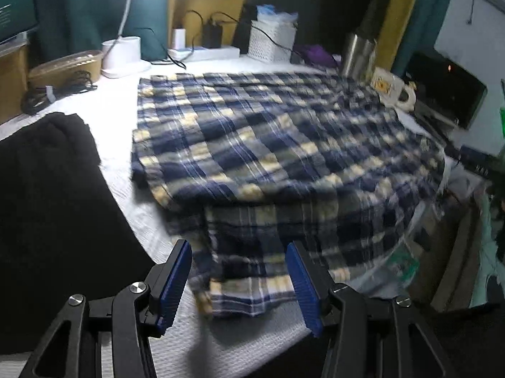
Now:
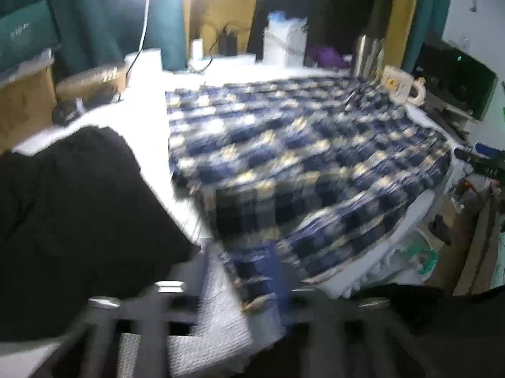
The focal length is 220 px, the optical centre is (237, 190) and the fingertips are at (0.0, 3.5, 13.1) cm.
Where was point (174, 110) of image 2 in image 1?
[145, 99]
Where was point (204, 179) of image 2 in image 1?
[169, 179]
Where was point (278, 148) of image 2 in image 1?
[257, 148]
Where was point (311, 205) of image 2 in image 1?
[297, 216]
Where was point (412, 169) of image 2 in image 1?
[409, 176]
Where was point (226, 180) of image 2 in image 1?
[194, 183]
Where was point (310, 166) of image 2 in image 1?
[295, 171]
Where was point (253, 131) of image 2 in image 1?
[230, 126]
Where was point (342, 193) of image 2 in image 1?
[335, 201]
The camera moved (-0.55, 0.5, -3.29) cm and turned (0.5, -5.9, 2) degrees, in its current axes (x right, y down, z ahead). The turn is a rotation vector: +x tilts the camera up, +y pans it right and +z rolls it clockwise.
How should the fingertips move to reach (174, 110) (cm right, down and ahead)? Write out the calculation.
Match in image 1: (145, 99)
Lens distortion: too large to triangulate
Depth: about 32.1 cm
Right of the camera: about -10.1 cm
Down from the camera: about -12.8 cm
Offset = (right, down, depth) - fingertips = (-10.1, -12.8, 32.1) - (0.0, 3.5, 13.1) = (-10.1, -16.3, 19.0) cm
Between the fingers? no
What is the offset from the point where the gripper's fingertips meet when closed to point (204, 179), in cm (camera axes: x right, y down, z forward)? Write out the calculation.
Match in image 1: (169, 179)
Lens distortion: too large to triangulate
Depth: about 19.5 cm
Right of the camera = (x - centre x) * depth / focal length = (204 - 237) * 19.5 / 220 = -2.9 cm
Down from the camera = (y - centre y) * depth / focal length = (179 - 190) * 19.5 / 220 = -1.0 cm
Offset = (right, down, depth) - fingertips = (-2.9, -1.0, 19.5) - (0.0, 3.5, 13.1) = (-2.9, -4.5, 6.4) cm
Between the fingers? no
